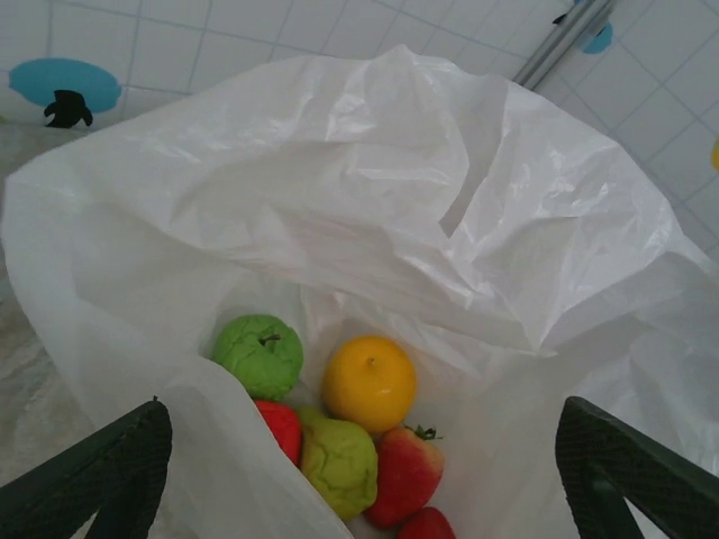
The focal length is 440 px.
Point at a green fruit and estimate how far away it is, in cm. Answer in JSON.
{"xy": [258, 347], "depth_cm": 31.7}
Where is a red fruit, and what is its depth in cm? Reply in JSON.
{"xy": [410, 471], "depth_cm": 33.4}
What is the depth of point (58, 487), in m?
0.062
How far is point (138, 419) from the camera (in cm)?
8.3
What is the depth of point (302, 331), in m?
0.375
